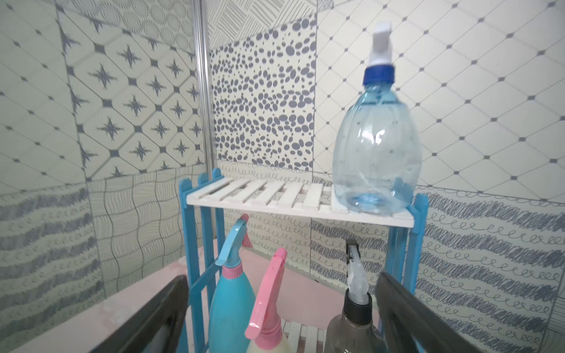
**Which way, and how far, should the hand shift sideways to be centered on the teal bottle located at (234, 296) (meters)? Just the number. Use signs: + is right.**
-0.069

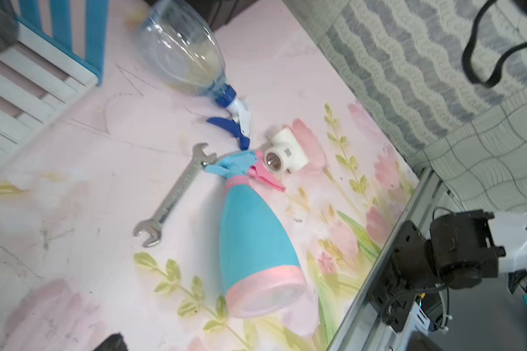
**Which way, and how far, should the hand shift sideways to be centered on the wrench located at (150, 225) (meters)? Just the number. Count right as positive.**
-0.126

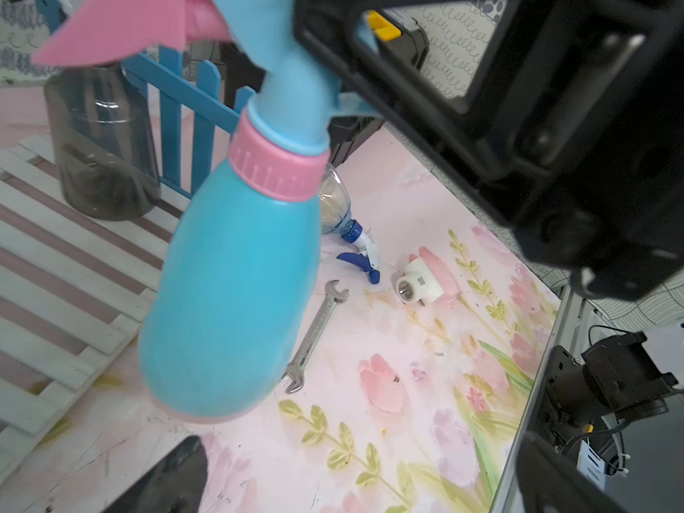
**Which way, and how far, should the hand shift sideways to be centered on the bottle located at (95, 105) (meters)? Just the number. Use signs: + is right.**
-0.207

